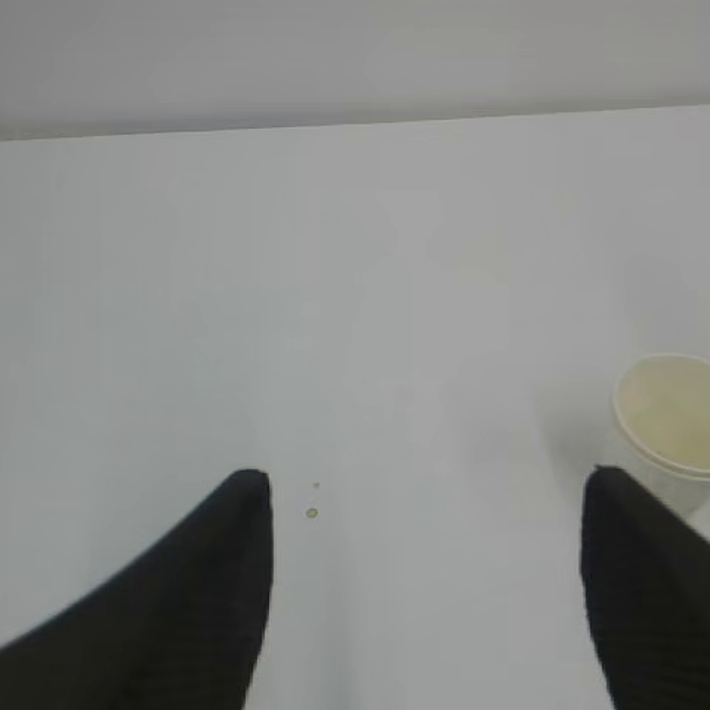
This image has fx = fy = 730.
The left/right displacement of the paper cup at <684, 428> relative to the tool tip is 0.145 m to the right.
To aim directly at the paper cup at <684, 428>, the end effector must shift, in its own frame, down.
